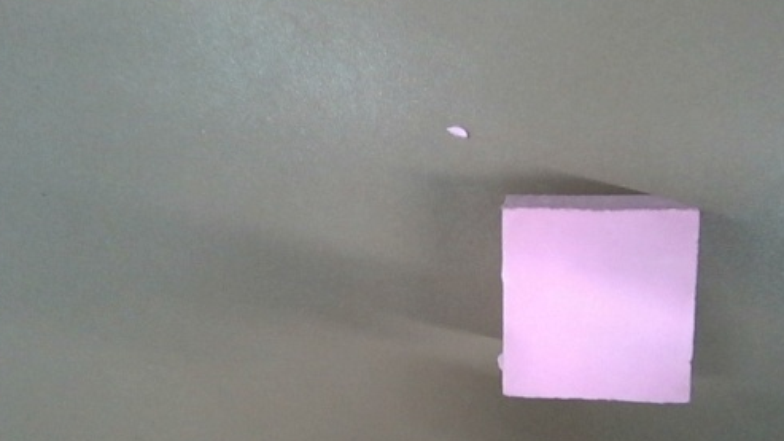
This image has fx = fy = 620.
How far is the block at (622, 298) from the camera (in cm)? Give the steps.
Physical size ≈ 5.8 cm
Opposite edges: (503, 296), (693, 300)
Size in pixels = sqrt((693 - 503)^2 + (300 - 296)^2) = 190 px
Depth = focal length * physical size / size in pixels = 620 * 5.8 / 190 = 18.9 cm
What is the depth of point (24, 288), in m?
0.290
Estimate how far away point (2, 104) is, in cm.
27.4
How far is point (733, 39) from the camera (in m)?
0.227
